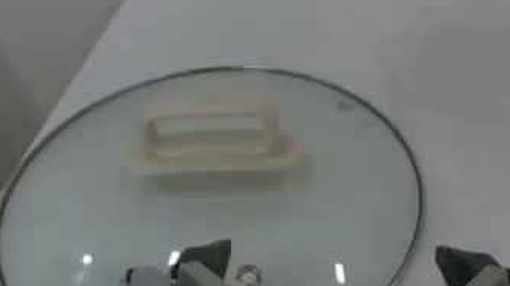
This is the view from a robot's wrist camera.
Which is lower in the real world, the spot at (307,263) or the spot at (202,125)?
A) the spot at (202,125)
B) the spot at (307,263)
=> B) the spot at (307,263)
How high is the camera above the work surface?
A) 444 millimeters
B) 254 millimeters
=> B) 254 millimeters
